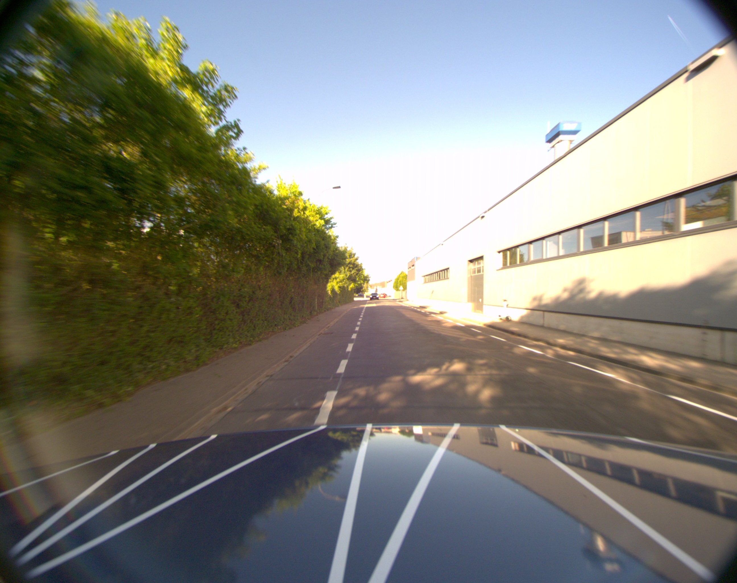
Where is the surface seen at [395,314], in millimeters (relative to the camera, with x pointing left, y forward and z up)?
(-1635, 16809, -1275)

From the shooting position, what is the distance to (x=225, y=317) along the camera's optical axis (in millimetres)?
6520

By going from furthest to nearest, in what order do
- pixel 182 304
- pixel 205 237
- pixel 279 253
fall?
1. pixel 279 253
2. pixel 182 304
3. pixel 205 237

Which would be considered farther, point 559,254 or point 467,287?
point 467,287

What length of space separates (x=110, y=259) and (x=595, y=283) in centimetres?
1292

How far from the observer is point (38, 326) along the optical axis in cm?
292

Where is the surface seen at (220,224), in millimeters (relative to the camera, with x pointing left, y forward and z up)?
(2622, 4551, 1231)

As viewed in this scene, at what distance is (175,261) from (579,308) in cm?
1274

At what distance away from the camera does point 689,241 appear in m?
6.48

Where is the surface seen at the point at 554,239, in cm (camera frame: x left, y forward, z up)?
(-840, 1179, 247)

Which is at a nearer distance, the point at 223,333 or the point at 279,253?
the point at 223,333

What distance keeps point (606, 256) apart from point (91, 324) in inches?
513

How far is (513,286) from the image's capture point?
14548 mm

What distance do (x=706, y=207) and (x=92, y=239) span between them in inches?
1192

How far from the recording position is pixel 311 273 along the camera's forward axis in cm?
1192

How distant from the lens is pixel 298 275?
1128 cm

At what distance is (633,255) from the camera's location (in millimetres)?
7879

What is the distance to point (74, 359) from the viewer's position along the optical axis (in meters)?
3.58

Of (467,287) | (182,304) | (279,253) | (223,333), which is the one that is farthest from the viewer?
(467,287)

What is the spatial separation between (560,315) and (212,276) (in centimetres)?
1275

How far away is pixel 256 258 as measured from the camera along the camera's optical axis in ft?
24.0

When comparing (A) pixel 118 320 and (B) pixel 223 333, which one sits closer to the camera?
(A) pixel 118 320

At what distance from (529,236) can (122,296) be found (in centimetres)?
1521
